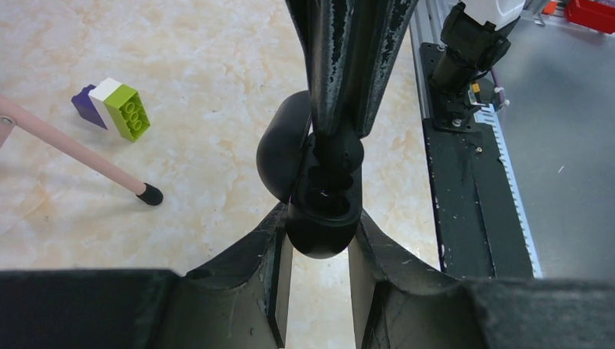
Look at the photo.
Does the pink stand leg near <70, 150> lie farther from the camera than the spot at pixel <289, 108>?
A. No
B. Yes
B
Depth to the spot at pixel <393, 161>, please.
A. 18.1 inches
B. 11.2 inches
C. 29.4 inches
A
Estimate how far the black charging case near <326, 216> lies from the green-white-purple block near <121, 108> in the physical scene.
A. 3.3 inches
B. 6.9 inches
C. 14.1 inches
C
How long would a straight line from the spot at pixel <289, 108> to the pink stand leg near <70, 150> be?
A. 19.1 inches
B. 10.3 inches
C. 5.5 inches
D. 35.6 inches
B
